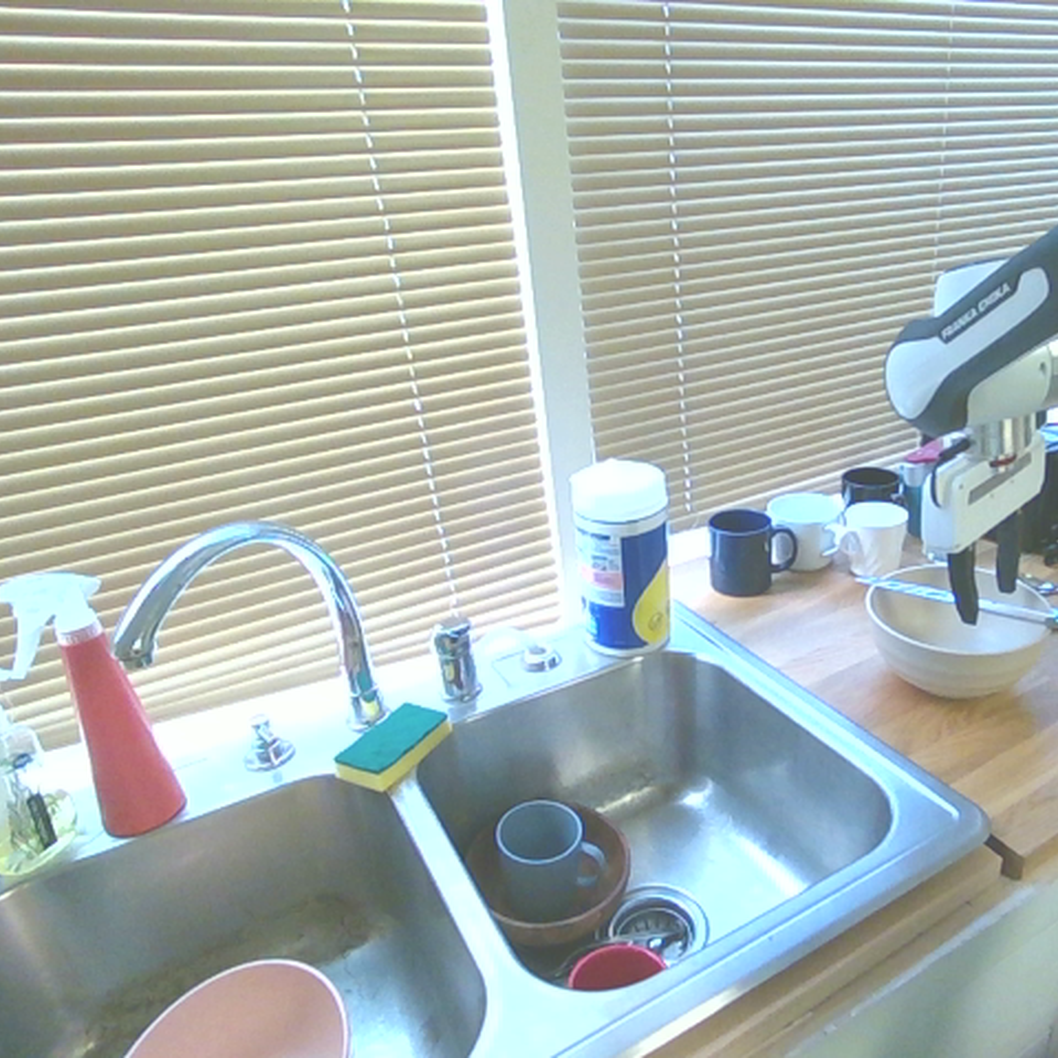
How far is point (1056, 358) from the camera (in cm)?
70.2
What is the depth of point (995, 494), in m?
0.858
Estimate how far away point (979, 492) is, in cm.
84.0
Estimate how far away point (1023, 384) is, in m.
0.705
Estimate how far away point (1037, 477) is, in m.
0.919
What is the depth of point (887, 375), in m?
0.741
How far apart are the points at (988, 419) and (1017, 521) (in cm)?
23.0
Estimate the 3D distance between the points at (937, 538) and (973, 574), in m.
0.074
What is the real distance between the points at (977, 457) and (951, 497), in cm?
6.3
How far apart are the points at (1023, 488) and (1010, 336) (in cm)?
33.8
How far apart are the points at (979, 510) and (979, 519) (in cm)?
0.9
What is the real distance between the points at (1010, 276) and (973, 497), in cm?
28.4
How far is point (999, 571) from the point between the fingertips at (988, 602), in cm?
4.4
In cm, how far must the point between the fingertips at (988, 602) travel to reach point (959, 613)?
5.0
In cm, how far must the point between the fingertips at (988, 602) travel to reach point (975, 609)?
5.3
